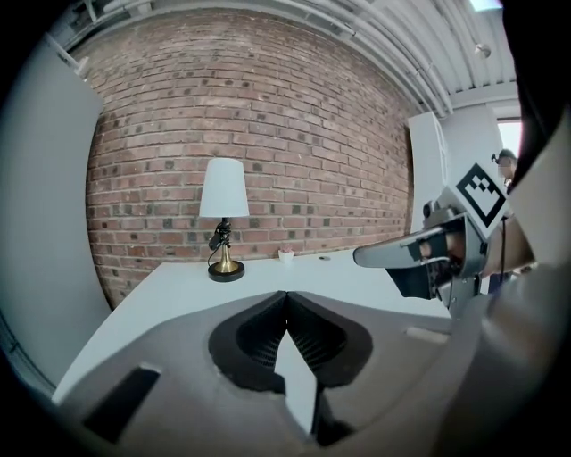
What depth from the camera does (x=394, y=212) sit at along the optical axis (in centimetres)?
94.1

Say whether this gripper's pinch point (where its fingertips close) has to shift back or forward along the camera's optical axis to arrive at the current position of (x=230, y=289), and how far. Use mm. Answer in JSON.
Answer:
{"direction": "forward", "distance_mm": 261}

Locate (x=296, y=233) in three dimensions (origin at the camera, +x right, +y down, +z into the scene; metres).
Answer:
(0.051, 0.034, 0.646)

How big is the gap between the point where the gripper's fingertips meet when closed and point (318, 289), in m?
0.339

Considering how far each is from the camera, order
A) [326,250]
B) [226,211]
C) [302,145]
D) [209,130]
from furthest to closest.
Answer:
[326,250] > [302,145] > [209,130] > [226,211]

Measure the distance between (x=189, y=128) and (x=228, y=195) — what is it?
0.390m

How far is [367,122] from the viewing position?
71.4cm

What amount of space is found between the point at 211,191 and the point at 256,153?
0.944ft

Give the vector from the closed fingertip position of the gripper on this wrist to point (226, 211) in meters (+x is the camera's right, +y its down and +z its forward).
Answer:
(-0.174, -0.096, 0.244)

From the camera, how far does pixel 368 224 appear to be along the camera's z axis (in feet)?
2.716

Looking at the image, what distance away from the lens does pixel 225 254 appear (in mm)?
438

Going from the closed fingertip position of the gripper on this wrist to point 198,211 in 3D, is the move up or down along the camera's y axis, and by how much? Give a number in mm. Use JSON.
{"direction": "up", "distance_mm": 115}

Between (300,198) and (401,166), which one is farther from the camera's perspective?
(401,166)

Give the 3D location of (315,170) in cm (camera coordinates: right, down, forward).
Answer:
(14.4, -27.5, 63.0)

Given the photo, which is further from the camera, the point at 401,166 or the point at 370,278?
the point at 401,166

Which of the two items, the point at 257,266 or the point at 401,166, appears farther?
the point at 401,166

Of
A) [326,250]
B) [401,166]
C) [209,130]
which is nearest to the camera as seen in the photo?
[209,130]

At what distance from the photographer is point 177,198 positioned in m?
0.442

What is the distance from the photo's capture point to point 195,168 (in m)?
0.449

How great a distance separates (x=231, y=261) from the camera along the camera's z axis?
455 millimetres

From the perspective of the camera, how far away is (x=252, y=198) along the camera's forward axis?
21.58 inches

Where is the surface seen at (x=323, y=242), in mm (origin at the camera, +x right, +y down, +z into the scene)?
(201, 86, 710)

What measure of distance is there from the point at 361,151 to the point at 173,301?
1.128 meters

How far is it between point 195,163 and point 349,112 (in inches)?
35.84

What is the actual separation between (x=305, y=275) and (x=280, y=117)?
700 millimetres

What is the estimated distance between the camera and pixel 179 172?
16.89 inches

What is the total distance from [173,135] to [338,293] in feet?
2.788
